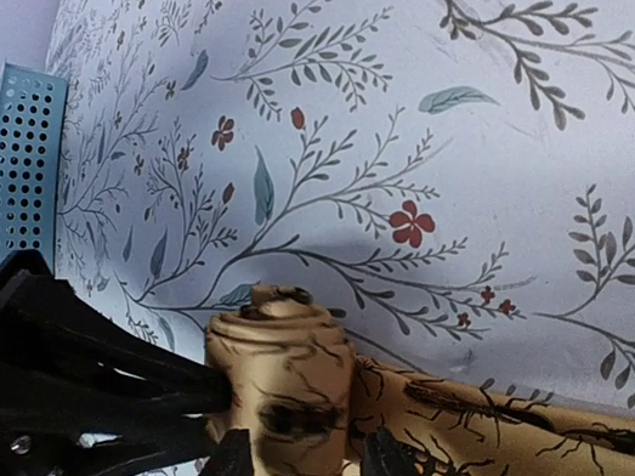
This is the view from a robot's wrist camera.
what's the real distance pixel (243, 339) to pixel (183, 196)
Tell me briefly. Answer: Straight-line distance, pixel (243, 339) to pixel (183, 196): 12.1cm.
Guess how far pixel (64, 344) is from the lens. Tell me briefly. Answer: The scene depth at pixel (64, 344) is 11.0cm.
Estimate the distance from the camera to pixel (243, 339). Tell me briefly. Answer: The camera is separated from pixel (243, 339) by 10.5cm.
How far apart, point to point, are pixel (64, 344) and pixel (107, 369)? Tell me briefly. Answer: The distance separating pixel (64, 344) and pixel (107, 369) is roughly 1.6cm.
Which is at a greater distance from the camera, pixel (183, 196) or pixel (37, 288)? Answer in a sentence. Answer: In this photo, of pixel (183, 196) and pixel (37, 288), the more distant one is pixel (183, 196).
